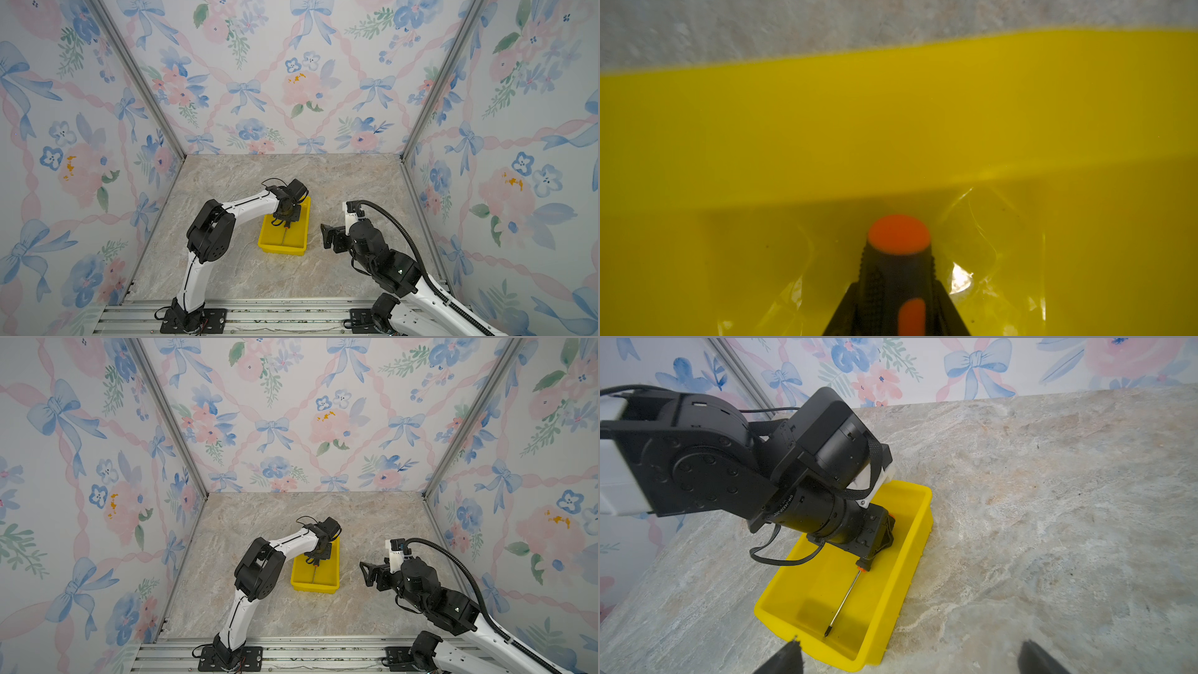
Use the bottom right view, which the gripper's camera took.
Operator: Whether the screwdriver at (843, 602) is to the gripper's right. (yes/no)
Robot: no
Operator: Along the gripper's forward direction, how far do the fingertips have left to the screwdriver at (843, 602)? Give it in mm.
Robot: 204mm
